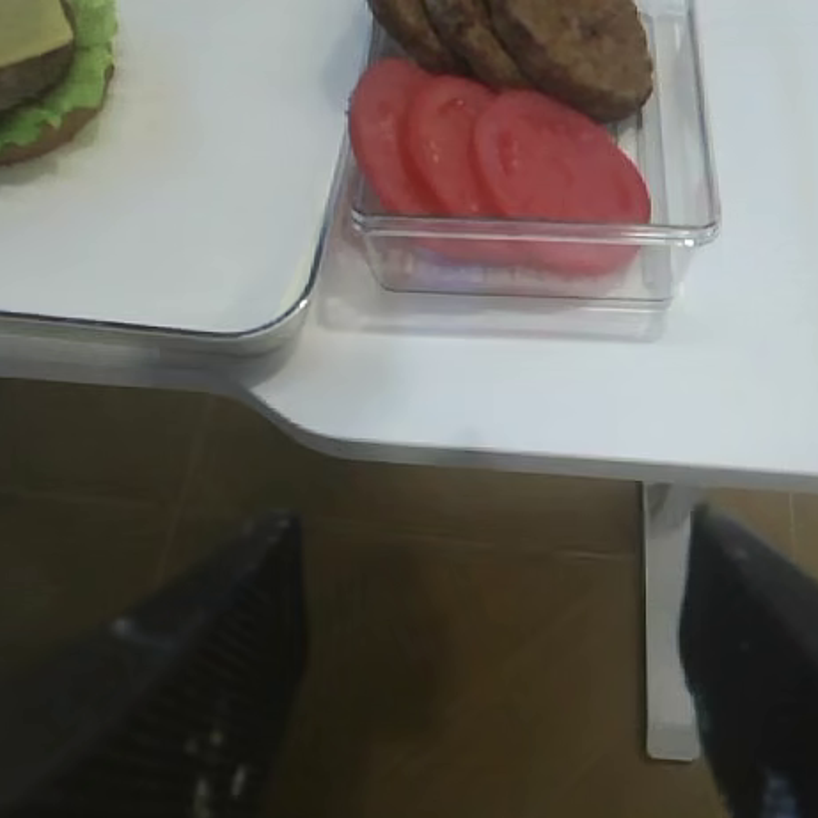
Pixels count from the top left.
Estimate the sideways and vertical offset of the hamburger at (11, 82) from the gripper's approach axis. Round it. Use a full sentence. In the gripper frame, pointing the fingers straight at the hamburger at (11, 82) calls for a shift of 19 centimetres to the left and 6 centimetres up.
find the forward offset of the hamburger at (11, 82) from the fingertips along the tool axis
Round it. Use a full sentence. In the gripper's forward direction, the gap from the tips to the hamburger at (11, 82) measures 26 centimetres.
